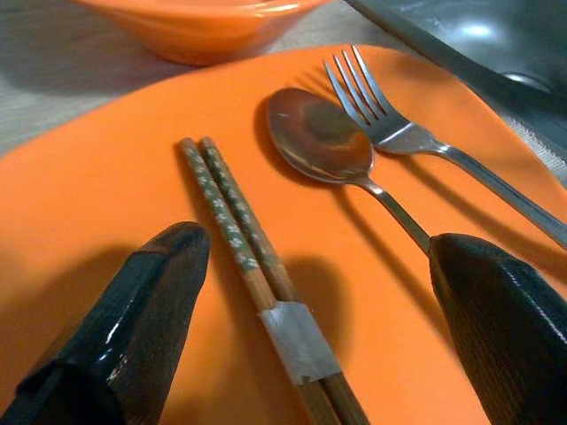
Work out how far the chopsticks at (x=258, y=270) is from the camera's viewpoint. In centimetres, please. 11.4 cm
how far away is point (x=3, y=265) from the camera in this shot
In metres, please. 0.106 m
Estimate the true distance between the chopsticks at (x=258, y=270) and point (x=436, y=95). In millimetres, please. 131 mm
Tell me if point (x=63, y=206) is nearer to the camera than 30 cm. Yes
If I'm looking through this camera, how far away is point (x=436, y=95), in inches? 7.0 in
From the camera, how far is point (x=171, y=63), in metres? 0.189 m
